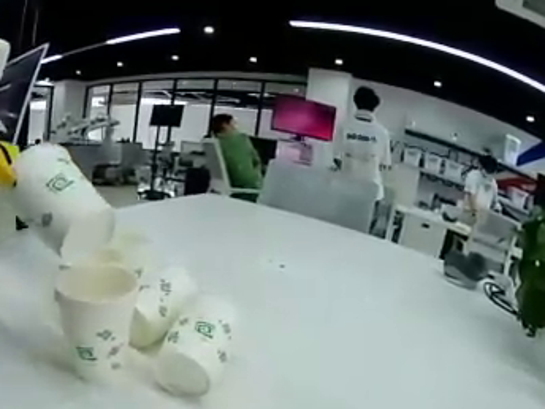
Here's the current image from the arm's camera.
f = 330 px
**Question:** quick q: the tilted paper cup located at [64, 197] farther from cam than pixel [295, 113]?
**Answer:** no

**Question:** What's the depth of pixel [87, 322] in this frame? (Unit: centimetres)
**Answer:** approximately 21.6 cm

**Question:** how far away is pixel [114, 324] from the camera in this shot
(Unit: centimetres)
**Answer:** approximately 22.8 cm

